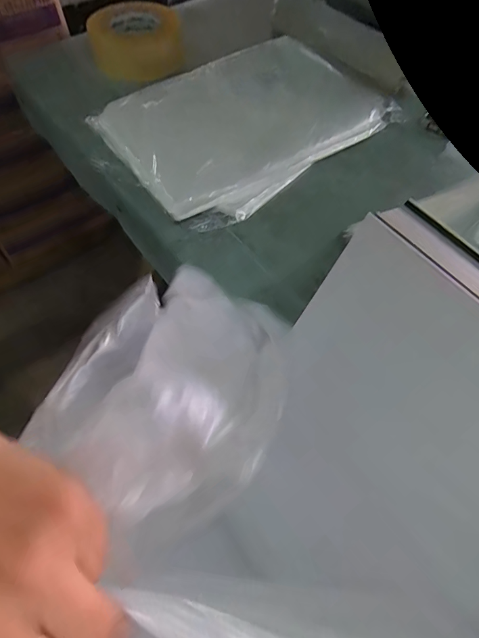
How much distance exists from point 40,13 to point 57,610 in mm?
1365

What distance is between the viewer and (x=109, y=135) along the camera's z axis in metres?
0.500

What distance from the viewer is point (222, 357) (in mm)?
224

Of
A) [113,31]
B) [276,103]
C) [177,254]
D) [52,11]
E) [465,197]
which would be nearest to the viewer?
[465,197]

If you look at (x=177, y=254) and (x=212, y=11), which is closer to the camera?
(x=177, y=254)

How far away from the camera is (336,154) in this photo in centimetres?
50.4

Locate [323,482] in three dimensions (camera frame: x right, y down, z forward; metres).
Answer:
(0.060, 0.117, 0.273)

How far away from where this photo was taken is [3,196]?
1262mm

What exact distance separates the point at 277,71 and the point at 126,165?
0.295 metres

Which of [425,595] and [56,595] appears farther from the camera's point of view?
[425,595]

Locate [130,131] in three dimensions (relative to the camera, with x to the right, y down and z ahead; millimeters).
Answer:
(-140, -241, 492)

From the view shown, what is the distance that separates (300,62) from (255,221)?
0.329 metres

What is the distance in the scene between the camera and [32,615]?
0.350 ft

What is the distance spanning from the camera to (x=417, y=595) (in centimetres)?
23.6

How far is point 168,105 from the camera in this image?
20.50 inches

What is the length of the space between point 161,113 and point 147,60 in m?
0.146

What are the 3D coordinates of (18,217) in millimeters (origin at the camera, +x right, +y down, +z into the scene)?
(-657, -301, 1138)

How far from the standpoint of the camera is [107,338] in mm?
198

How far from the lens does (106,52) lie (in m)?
0.626

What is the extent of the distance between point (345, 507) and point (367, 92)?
22.08 inches

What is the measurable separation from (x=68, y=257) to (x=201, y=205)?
109.9 centimetres

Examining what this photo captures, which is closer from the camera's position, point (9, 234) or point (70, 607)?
point (70, 607)

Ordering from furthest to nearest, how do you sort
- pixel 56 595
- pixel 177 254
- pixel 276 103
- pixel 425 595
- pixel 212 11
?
pixel 212 11, pixel 276 103, pixel 177 254, pixel 425 595, pixel 56 595
